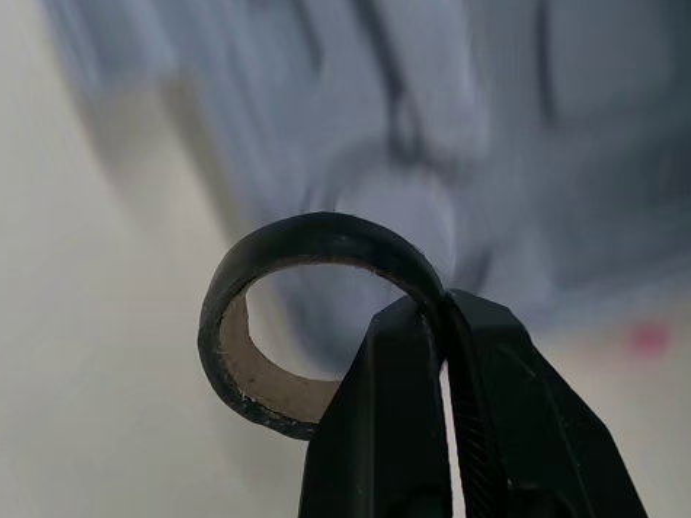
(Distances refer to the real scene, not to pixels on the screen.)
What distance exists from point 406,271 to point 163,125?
0.080 m

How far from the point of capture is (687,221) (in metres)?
0.117

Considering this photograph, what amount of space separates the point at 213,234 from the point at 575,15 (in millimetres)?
95

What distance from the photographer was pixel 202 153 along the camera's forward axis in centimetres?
13.5

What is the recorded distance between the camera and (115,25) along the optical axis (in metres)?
0.127

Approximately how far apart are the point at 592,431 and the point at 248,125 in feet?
0.316

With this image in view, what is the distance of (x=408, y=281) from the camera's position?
86 millimetres

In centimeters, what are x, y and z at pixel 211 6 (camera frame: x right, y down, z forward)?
(-2.9, -5.5, 12.4)

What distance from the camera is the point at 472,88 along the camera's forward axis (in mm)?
118

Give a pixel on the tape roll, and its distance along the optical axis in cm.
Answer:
(314,234), 8.5 cm

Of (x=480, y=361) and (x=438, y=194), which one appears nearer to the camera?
(x=480, y=361)

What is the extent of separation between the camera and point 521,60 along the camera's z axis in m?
0.116

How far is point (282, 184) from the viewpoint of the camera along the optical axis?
130 millimetres

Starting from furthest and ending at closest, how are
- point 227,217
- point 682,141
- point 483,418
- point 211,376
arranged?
point 227,217, point 682,141, point 211,376, point 483,418

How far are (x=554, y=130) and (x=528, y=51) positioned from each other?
1.7 centimetres

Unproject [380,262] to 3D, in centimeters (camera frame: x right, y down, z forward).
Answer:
(0.5, 0.1, 8.5)

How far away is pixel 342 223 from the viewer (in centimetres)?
8.7

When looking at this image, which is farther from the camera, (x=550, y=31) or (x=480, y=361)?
(x=550, y=31)
